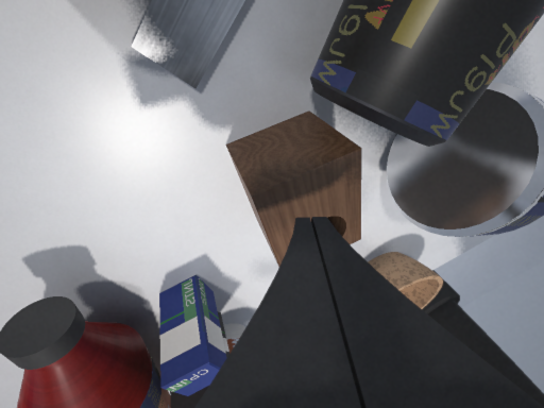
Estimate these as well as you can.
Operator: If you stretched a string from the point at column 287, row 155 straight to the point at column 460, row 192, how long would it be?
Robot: 0.10 m
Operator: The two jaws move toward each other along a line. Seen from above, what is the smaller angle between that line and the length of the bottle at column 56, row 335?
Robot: 85°
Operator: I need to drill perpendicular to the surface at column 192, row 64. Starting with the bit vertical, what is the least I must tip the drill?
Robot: 0°
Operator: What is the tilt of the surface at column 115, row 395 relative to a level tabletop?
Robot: 51°
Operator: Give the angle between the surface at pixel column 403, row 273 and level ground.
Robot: 80°
